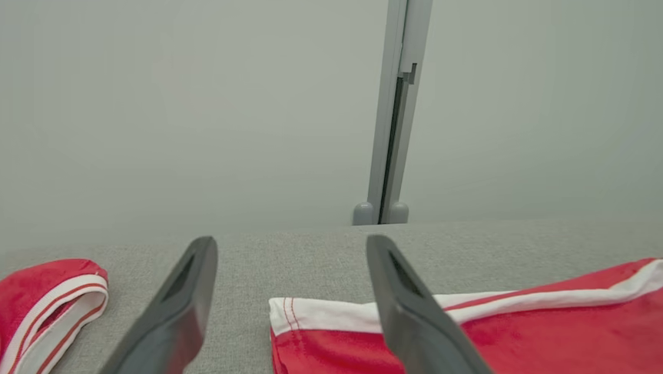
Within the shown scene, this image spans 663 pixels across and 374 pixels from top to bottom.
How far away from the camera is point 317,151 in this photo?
0.721 meters

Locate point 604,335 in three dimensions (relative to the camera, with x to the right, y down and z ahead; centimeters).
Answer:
(17.7, 9.6, 24.4)

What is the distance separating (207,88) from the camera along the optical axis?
63.8cm

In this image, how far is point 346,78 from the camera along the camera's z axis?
26.59 inches

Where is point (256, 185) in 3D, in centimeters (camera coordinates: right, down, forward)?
(-14.6, -0.2, 72.7)

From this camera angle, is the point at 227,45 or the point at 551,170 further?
the point at 551,170

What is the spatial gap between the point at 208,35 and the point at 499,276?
541 mm

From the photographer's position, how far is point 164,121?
0.647m

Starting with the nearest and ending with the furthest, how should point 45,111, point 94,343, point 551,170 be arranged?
1. point 94,343
2. point 45,111
3. point 551,170

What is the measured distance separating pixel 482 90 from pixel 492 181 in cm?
19.4

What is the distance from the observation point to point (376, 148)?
29.16 inches

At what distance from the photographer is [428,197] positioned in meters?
0.801

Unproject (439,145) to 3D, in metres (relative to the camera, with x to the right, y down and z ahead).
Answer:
(0.206, -0.079, 0.754)

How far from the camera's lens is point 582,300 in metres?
0.263

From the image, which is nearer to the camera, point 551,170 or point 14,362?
point 14,362

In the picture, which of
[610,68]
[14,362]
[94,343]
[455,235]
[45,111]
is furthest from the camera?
[610,68]

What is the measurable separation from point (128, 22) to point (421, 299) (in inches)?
25.98

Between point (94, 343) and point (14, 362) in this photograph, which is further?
point (94, 343)

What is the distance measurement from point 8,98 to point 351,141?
23.30 inches

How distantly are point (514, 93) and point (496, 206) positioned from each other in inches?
9.42

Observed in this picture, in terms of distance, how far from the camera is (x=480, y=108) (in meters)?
0.736

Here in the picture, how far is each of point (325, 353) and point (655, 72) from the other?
0.880 m

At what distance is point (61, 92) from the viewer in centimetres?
59.6
